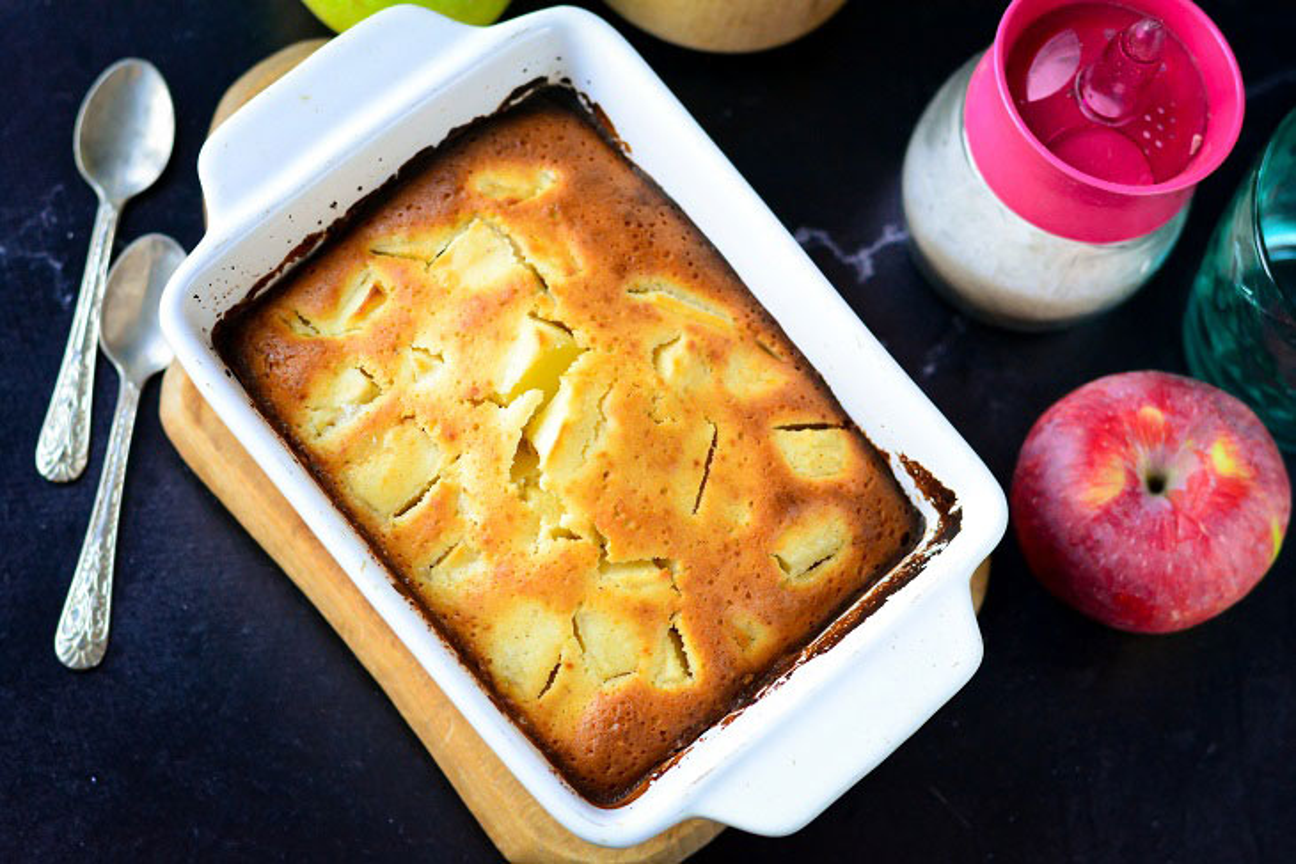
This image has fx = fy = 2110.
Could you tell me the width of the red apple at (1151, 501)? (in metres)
0.08 m
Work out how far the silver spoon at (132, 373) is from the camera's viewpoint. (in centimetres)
65 cm
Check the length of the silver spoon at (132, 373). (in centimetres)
14 cm
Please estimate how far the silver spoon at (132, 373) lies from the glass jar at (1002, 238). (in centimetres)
27 cm
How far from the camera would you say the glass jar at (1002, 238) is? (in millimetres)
612 mm
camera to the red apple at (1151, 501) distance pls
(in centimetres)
61 cm
